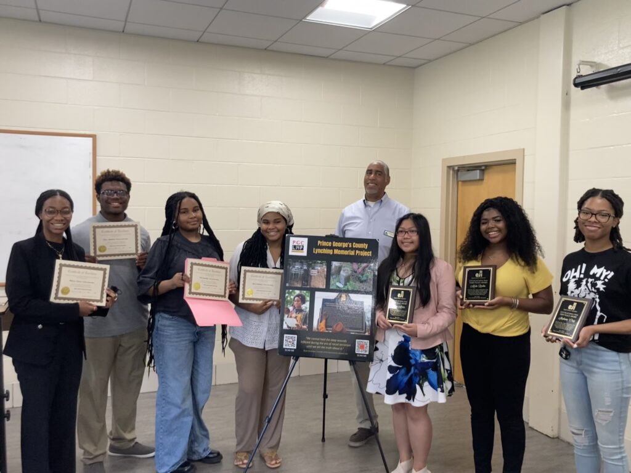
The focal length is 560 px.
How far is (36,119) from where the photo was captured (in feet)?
14.4

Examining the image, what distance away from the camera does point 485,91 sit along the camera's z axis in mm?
4691

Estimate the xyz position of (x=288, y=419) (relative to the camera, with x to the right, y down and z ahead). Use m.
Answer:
(-0.20, 1.35, 4.16)

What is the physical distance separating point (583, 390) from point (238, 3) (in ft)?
10.6

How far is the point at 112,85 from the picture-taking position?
4.59 m

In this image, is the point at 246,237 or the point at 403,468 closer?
the point at 403,468

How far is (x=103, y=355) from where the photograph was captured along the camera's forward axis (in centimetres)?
316

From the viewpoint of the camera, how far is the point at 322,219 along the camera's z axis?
5348mm

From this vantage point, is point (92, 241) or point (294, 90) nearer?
point (92, 241)

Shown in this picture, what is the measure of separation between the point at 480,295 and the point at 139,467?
218 centimetres

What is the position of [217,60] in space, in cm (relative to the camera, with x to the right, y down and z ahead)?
(-85, -153, 489)

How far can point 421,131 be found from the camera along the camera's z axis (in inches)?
218

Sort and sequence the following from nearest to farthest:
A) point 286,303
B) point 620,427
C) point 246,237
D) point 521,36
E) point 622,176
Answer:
point 620,427 < point 286,303 < point 622,176 < point 521,36 < point 246,237

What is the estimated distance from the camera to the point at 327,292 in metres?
2.91

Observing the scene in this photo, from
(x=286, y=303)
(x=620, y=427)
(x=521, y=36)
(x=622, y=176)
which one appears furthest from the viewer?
(x=521, y=36)

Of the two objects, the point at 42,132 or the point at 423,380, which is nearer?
the point at 423,380

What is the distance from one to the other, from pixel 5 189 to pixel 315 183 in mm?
2564

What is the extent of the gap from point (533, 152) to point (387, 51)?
167 centimetres

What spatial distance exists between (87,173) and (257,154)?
1448mm

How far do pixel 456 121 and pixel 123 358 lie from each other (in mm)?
3431

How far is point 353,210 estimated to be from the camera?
13.4ft

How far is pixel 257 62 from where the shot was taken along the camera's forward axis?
5035 millimetres

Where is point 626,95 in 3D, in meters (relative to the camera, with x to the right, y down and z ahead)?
(1.91, -0.87, 3.46)
